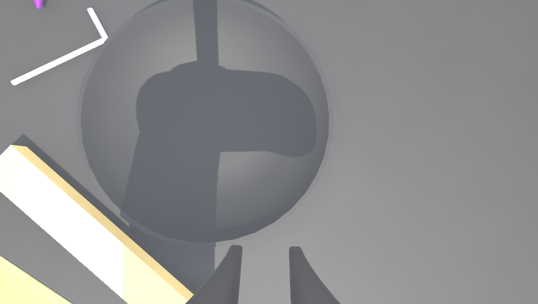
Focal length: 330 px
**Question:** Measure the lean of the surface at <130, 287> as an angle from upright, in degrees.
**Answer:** 90°.

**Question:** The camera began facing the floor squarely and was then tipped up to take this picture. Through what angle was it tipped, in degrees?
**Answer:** 6°.

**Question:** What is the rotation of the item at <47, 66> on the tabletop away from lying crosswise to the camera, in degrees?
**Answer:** 28°.

